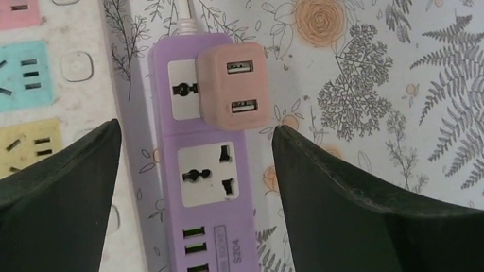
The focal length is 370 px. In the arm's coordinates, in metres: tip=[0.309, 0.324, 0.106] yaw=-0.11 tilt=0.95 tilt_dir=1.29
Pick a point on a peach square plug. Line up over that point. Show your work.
Peach square plug: pixel (235, 86)
Where the gripper would land: (171, 125)
Error right in the image ≈ 0.022 m
Error up in the image ≈ 0.020 m
Image right, in the arm's axes = (cos(yaw), sin(yaw)) = (cos(-0.11), sin(-0.11)) = (0.994, -0.110)
Image up, in the arm's axes = (-sin(yaw), cos(yaw)) = (0.110, 0.994)
Move = error right · image right + error up · image up = 0.022 · (0.994, -0.110) + 0.020 · (0.110, 0.994) = (0.024, 0.017) m
New position = tip + move = (0.309, 0.324) + (0.024, 0.017) = (0.333, 0.341) m
Distance to move = √(0.024² + 0.017²) = 0.029 m
Lined up before the move (within 0.02 m)? 0.029 ≥ 0.02, so no
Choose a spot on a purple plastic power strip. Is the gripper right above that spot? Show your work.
Purple plastic power strip: pixel (199, 216)
Where the gripper would land: (171, 125)
Error right in the image ≈ 0.017 m
Error up in the image ≈ -0.052 m
Image right, in the arm's axes = (cos(yaw), sin(yaw)) = (cos(-0.11), sin(-0.11)) = (0.994, -0.110)
Image up, in the arm's axes = (-sin(yaw), cos(yaw)) = (0.110, 0.994)
Move = error right · image right + error up · image up = 0.017 · (0.994, -0.110) + (-0.052) · (0.110, 0.994) = (0.011, -0.054) m
New position = tip + move = (0.309, 0.324) + (0.011, -0.054) = (0.320, 0.270) m
Distance to move = √(0.011² + (-0.054)²) = 0.055 m
Lined up (within 0.02 m)? 0.055 ≥ 0.02, so no
